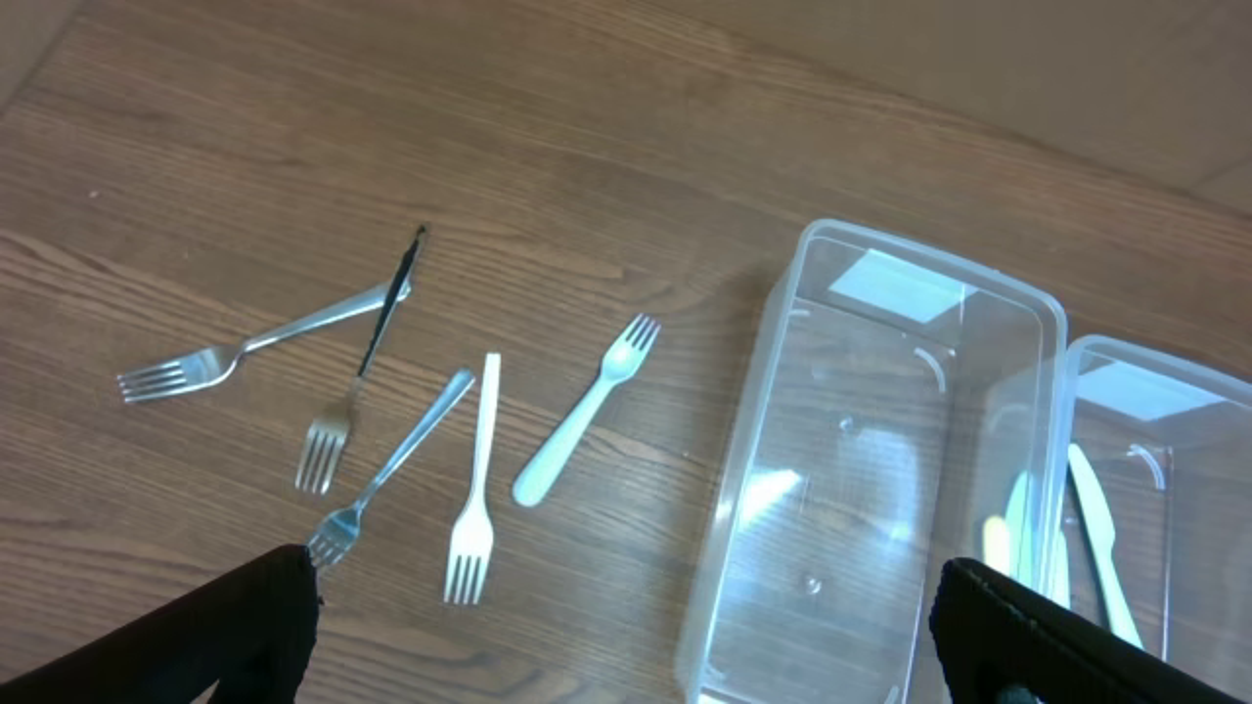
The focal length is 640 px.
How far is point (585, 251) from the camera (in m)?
0.49
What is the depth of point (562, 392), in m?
0.46
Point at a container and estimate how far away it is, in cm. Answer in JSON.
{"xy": [896, 439], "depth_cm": 47.9}
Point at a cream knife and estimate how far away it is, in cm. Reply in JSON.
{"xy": [1098, 517], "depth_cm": 47.8}
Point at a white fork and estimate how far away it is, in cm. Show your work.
Location: (472, 540)
Edges: (463, 603), (498, 355)
Apparent size = √((498 − 463)² + (603 − 355)²) = 250 px
Real size ≈ 16.8 cm
Distance = focal length × real size ÷ apparent size = 640 × 16.8 ÷ 250 = 43.0 cm
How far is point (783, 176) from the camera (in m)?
0.53
